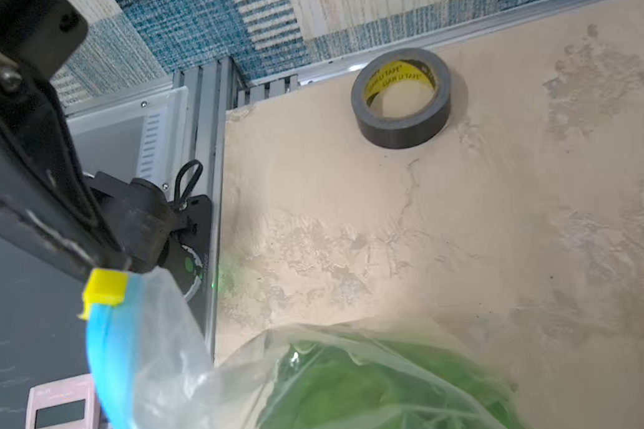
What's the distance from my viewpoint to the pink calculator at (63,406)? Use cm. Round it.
44

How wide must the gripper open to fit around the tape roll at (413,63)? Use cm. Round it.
10

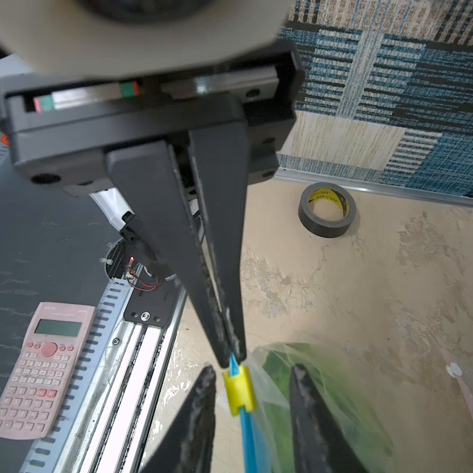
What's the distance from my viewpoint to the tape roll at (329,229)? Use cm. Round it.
49

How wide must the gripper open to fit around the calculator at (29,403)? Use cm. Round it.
8

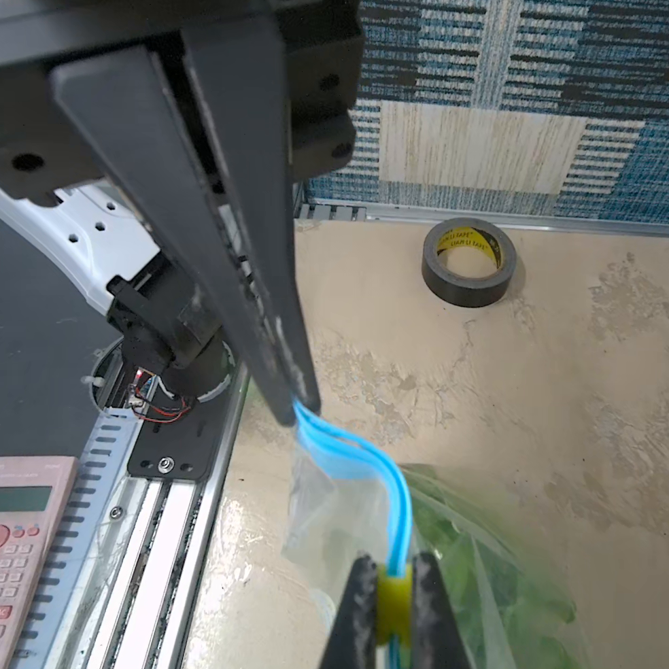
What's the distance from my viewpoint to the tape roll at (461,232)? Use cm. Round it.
55

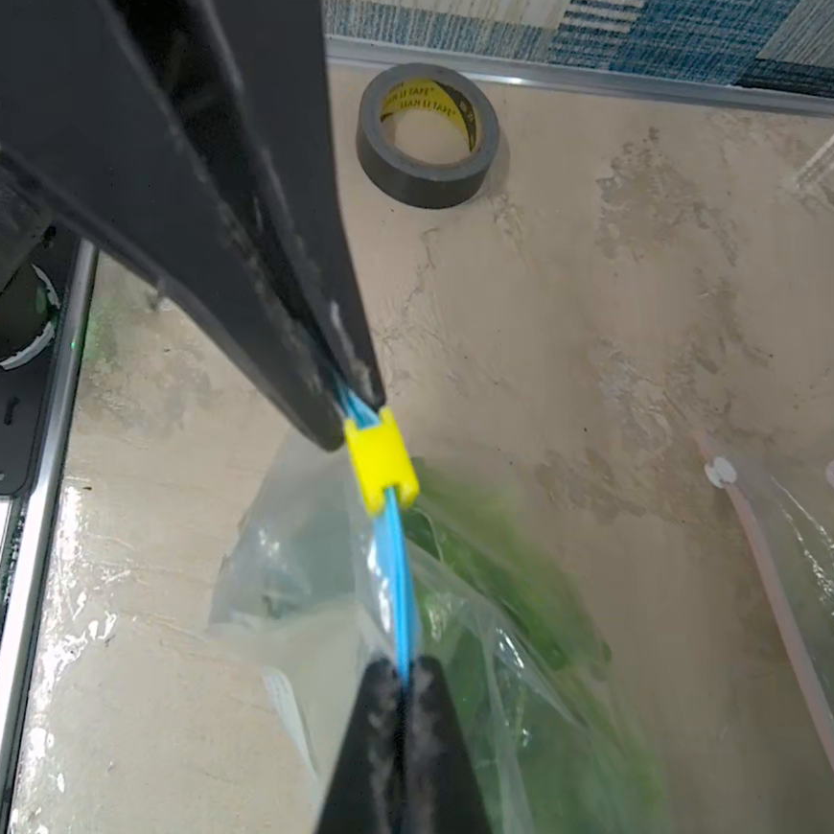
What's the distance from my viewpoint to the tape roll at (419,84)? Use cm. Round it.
50

